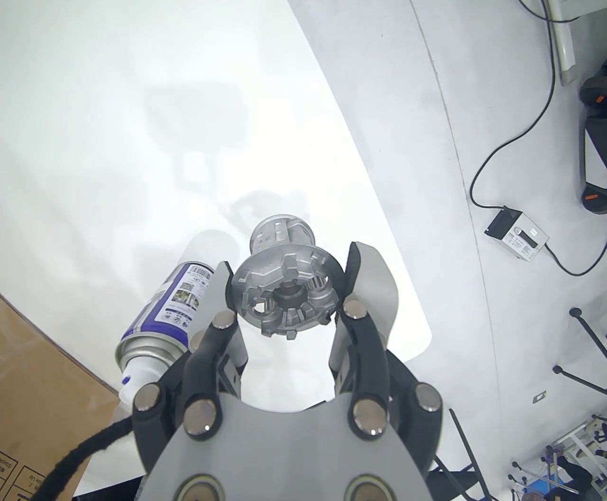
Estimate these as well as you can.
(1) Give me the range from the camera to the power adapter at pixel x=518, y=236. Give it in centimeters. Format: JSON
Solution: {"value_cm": 89.1}
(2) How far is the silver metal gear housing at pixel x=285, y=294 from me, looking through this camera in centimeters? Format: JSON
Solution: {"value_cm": 11.0}
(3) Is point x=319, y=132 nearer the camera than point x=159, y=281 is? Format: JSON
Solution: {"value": true}
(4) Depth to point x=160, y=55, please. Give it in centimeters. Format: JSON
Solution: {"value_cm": 13.7}
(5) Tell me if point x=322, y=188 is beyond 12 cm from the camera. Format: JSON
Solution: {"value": true}
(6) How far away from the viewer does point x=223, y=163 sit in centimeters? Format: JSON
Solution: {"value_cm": 17.0}
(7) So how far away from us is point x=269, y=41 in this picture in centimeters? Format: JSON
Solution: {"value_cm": 14.0}
